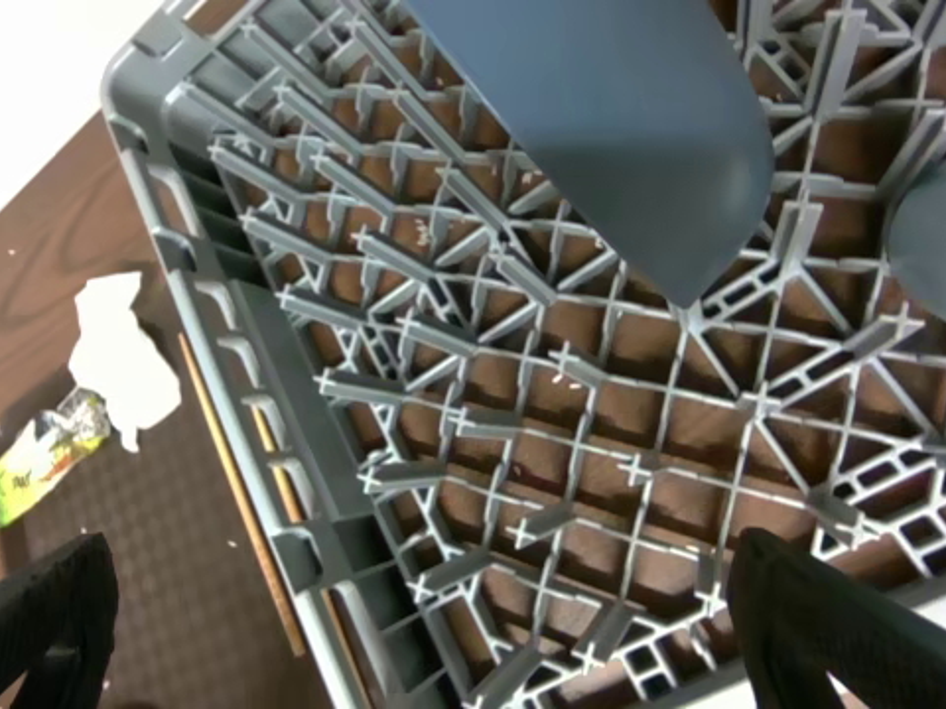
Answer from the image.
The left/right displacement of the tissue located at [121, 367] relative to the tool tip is 23.2 centimeters left.
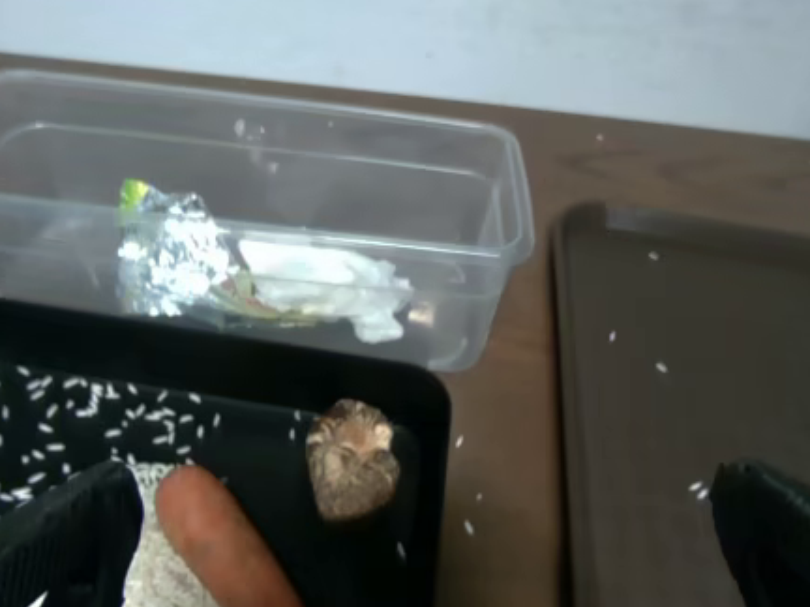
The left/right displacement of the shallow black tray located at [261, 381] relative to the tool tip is 8.7 centimeters left.
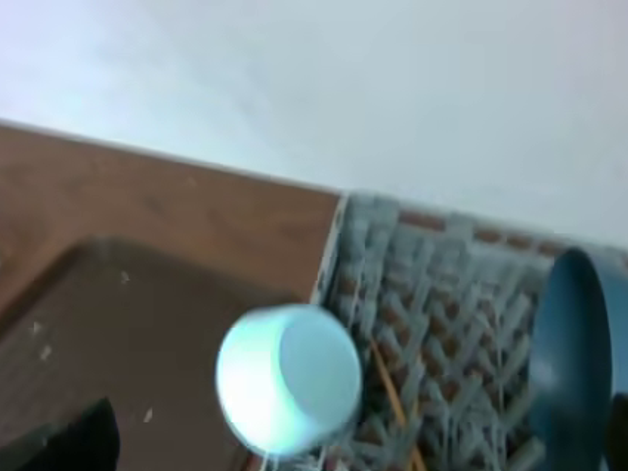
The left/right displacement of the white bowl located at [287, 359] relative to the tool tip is 5.3 centimeters left.
